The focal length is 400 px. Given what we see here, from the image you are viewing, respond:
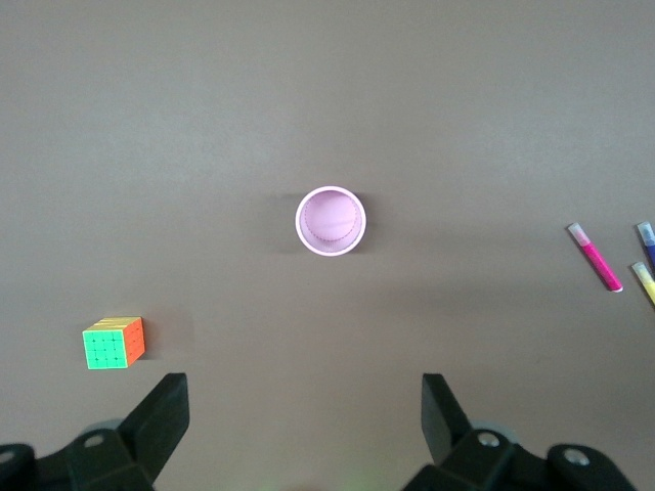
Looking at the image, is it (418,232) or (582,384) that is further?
(582,384)

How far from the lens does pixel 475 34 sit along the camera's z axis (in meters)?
0.564

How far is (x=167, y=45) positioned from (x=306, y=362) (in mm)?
520

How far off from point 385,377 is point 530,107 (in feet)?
1.544

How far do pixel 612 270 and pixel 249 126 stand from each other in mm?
605

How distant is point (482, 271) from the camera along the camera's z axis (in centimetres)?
61.9

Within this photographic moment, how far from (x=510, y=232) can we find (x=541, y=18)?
0.308 meters

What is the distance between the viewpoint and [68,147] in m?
0.587

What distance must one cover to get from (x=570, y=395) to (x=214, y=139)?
0.702 m

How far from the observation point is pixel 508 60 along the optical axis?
1.869 feet

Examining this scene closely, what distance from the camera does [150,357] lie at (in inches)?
25.20

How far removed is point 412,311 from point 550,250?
233mm

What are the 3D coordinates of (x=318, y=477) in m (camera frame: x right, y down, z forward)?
(-0.020, 0.388, 0.673)

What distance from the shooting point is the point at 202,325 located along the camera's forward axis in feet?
2.072

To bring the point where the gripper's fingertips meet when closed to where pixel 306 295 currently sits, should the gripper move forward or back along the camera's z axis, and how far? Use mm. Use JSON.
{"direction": "forward", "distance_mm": 459}

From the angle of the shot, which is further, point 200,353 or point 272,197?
point 200,353

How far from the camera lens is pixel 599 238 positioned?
2.006 ft

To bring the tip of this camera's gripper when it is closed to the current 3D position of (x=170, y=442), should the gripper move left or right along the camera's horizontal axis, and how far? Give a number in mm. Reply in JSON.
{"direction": "left", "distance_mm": 44}

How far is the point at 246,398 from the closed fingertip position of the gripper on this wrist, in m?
0.536

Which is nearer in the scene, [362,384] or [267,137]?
[267,137]

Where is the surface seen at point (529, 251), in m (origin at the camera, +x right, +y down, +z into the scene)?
(0.310, 0.002, 0.615)

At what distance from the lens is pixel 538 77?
574 millimetres

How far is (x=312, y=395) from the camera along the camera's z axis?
0.650 meters

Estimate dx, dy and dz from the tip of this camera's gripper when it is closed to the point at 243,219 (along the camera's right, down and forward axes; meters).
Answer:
(-0.123, -0.109, 0.441)

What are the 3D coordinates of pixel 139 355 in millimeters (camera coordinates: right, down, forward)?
(-297, 165, 614)
